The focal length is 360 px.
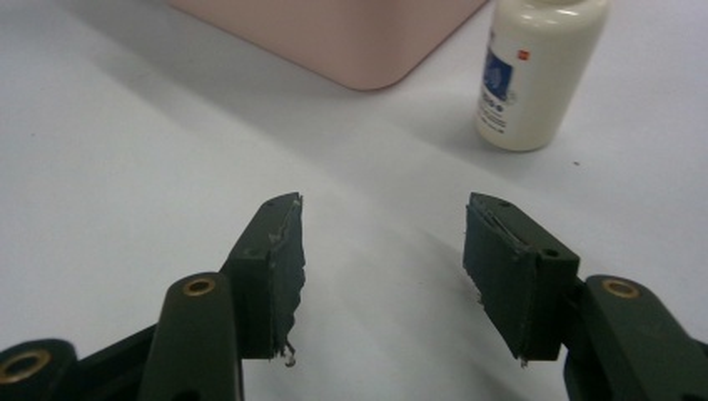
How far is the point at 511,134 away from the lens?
0.13m

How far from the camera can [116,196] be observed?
6.25 inches

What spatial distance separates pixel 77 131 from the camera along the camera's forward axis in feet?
0.62

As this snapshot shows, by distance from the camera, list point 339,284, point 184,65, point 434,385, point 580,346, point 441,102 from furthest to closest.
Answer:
point 184,65 → point 441,102 → point 339,284 → point 434,385 → point 580,346

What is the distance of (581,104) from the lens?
0.15 metres

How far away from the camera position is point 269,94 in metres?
0.18

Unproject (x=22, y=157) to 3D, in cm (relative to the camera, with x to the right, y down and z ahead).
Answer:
(-16.9, -2.1, 18.4)

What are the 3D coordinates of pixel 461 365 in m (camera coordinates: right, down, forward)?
(0.031, 0.047, 0.102)

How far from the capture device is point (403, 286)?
0.12 m

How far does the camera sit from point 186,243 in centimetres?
13.9

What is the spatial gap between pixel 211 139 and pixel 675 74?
0.658 ft

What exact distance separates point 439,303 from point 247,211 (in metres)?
0.08

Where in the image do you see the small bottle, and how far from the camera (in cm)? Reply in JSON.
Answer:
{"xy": [535, 71], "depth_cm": 11.0}

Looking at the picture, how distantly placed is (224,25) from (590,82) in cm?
19.1

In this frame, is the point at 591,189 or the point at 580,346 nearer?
the point at 580,346

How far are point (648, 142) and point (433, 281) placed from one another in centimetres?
9.7

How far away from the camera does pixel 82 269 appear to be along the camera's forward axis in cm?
14.0

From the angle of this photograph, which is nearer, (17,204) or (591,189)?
(591,189)
